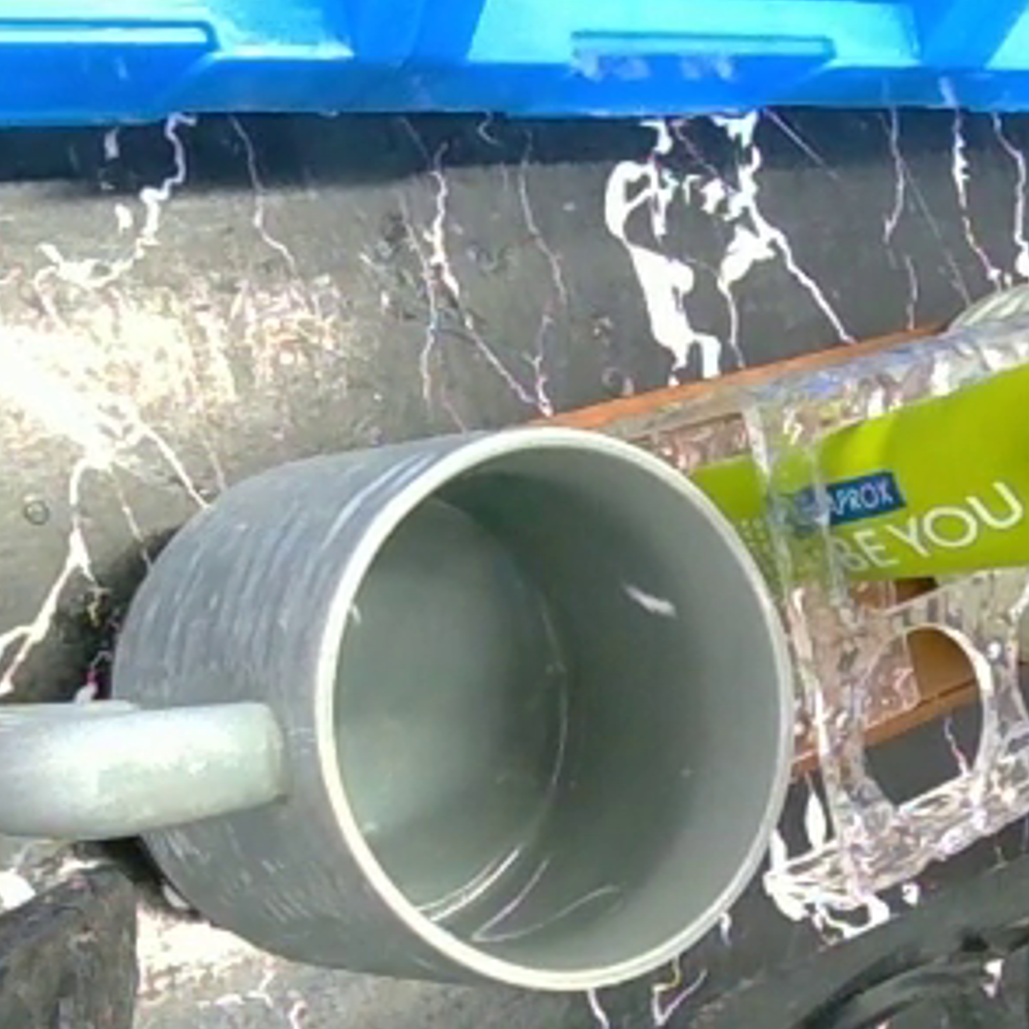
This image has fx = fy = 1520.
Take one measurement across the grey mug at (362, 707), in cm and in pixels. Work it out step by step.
Physical span ≈ 8.3 cm
Opposite edges: (340, 963), (386, 451)
Span in the image = √((386 − 340)² + (963 − 451)²) = 514 px
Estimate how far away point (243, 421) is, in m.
0.328
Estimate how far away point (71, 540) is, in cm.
30.9
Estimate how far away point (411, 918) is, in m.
0.224
